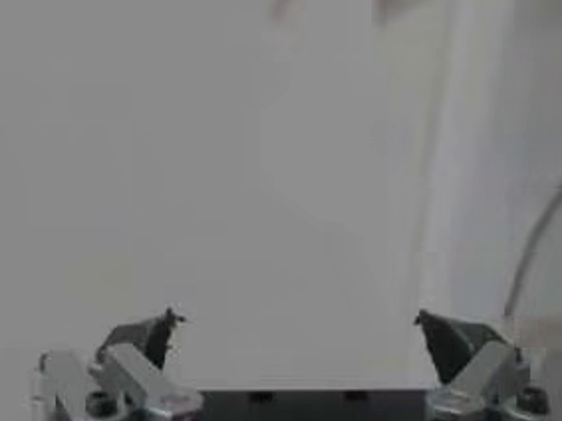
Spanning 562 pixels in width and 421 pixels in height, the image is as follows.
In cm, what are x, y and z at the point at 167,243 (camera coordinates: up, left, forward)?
(-2.9, 10.2, 58.8)

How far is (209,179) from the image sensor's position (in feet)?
1.933

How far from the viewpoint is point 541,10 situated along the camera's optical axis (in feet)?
1.386

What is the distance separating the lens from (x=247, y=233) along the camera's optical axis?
0.597 meters

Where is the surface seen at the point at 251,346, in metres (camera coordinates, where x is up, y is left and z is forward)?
(-0.123, 0.028, 0.603)

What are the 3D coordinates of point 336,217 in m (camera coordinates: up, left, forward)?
(-0.006, -0.050, 0.606)

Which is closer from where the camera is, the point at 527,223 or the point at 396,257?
the point at 527,223

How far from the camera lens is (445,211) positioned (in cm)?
56.8

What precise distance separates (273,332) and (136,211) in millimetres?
166

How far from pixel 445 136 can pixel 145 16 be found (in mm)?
288

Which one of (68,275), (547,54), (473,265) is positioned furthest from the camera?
(68,275)

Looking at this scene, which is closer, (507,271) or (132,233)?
(507,271)

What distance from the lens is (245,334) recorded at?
0.602 m

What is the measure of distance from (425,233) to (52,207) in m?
0.337

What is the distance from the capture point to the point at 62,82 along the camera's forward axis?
56.8 centimetres

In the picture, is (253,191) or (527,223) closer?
(527,223)

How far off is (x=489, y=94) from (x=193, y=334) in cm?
32.5

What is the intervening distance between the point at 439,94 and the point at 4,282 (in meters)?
0.428

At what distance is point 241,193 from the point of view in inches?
23.38

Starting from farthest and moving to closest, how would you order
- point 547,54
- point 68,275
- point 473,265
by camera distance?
point 68,275 > point 473,265 > point 547,54

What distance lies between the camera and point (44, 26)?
1.850ft

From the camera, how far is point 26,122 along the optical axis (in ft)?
1.858

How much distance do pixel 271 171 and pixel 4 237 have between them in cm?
24.3
